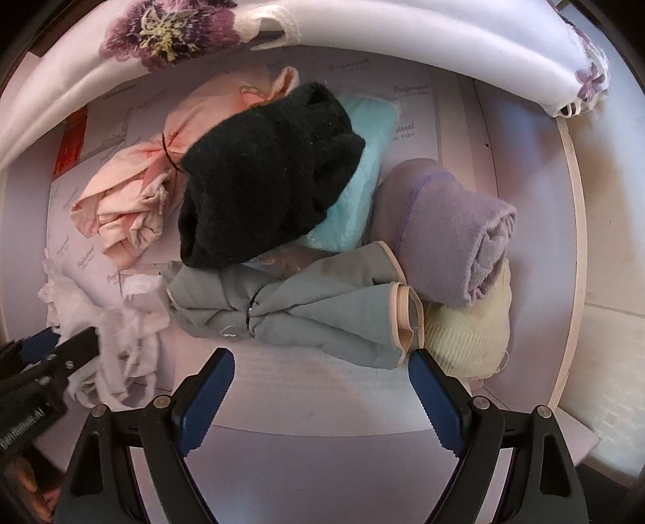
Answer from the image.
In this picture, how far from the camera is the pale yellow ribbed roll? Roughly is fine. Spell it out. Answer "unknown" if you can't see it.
Fifteen centimetres
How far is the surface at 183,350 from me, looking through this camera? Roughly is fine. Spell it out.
Twenty centimetres
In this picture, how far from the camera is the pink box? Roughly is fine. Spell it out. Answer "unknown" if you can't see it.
unknown
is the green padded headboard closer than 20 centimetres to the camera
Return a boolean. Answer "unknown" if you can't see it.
unknown
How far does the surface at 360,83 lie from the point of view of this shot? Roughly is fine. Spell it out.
Twenty centimetres
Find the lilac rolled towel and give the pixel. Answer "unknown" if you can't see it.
451,225
